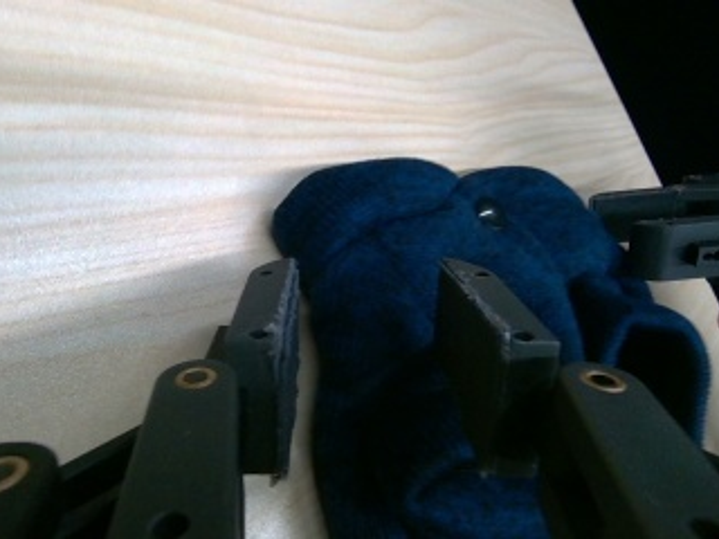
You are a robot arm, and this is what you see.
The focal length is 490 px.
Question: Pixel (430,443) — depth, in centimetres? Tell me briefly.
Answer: The depth of pixel (430,443) is 9.1 centimetres.

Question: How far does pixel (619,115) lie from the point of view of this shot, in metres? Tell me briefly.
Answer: Seen from the camera, pixel (619,115) lies at a depth of 0.386 metres.

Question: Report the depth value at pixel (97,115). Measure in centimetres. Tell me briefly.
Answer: From the viewpoint of this photo, pixel (97,115) is 10.5 centimetres away.

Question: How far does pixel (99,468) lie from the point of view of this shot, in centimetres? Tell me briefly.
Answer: The distance between the lens and pixel (99,468) is 6.0 centimetres.

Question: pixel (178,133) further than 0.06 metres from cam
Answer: Yes.

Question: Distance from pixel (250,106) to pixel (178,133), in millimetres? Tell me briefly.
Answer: The estimated distance from pixel (250,106) to pixel (178,133) is 26 millimetres.

